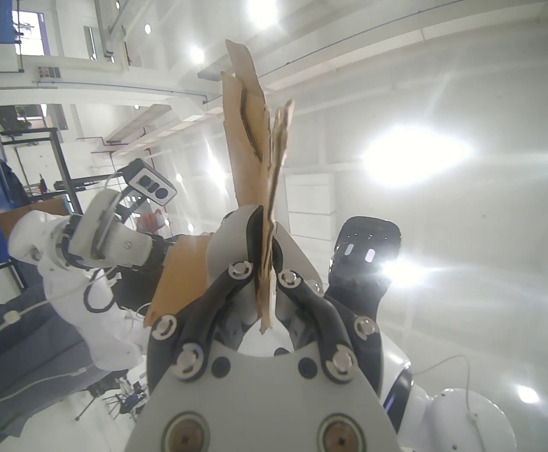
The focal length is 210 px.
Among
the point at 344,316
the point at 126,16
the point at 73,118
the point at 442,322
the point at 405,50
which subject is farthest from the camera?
the point at 73,118

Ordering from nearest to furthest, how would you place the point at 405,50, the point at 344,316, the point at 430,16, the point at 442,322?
the point at 344,316 → the point at 430,16 → the point at 405,50 → the point at 442,322

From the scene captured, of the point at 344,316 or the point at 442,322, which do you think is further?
the point at 442,322

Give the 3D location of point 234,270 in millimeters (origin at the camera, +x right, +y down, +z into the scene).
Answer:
(-13, 19, 88)

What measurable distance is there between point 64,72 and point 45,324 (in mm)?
6223

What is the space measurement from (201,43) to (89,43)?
2877 millimetres

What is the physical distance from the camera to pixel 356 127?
3.714m

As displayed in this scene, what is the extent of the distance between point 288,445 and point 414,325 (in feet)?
16.650

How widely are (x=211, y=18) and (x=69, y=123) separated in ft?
16.126

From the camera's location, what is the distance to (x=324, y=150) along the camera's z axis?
164.27 inches

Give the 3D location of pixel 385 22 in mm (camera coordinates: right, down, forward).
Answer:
(1979, -3354, 3089)

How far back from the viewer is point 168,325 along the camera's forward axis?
2.84 inches

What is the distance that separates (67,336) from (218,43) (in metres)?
5.879

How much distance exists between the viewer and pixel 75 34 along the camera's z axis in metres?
4.267

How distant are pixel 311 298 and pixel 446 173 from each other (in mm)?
4140

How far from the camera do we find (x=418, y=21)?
8.899ft

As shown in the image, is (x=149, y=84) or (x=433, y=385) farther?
(x=149, y=84)

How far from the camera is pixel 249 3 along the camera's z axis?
3727mm

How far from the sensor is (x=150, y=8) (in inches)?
167.18

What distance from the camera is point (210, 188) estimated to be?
257.12 inches

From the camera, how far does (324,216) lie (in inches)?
174.96

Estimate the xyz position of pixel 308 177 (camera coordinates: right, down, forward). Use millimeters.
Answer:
(914, -1056, 4475)

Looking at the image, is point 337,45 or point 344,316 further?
point 337,45
